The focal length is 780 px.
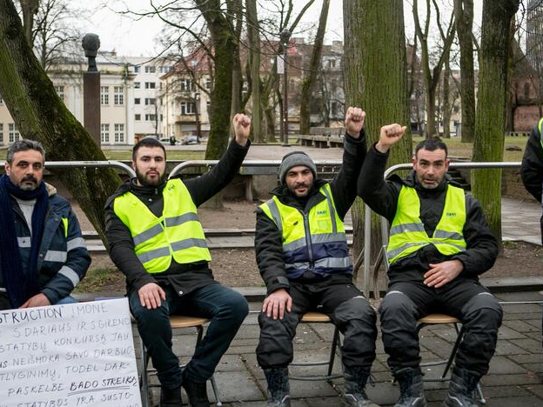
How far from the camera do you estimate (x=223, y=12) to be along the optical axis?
14.2 meters

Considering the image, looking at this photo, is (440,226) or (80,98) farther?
(80,98)

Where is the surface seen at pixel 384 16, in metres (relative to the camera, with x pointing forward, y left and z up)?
(7.76, -1.13, 1.87)

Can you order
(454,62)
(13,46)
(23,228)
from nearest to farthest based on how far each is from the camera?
1. (23,228)
2. (13,46)
3. (454,62)

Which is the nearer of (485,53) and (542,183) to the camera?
(542,183)

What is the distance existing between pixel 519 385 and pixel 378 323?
169cm

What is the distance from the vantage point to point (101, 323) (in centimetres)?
420

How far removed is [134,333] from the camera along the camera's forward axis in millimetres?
6393

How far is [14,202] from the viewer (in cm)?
459

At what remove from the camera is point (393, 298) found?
468cm

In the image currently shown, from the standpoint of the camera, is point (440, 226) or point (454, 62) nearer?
point (440, 226)

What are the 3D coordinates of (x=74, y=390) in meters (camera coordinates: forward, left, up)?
(4.03, 1.03, -0.98)

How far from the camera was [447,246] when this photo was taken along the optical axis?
16.3 feet

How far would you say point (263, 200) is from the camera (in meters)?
17.6

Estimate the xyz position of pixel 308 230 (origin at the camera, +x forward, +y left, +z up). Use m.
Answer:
(4.98, -0.24, -0.18)

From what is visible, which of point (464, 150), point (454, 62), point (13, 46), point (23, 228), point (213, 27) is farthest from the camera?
point (454, 62)

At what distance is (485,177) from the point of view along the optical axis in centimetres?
991

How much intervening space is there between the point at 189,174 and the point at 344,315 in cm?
1057

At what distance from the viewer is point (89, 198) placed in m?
7.62

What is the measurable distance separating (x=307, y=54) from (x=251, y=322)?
136 ft

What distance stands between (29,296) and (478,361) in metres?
2.64

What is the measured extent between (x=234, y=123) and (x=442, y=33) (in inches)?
1134

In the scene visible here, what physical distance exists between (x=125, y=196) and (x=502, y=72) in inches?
249
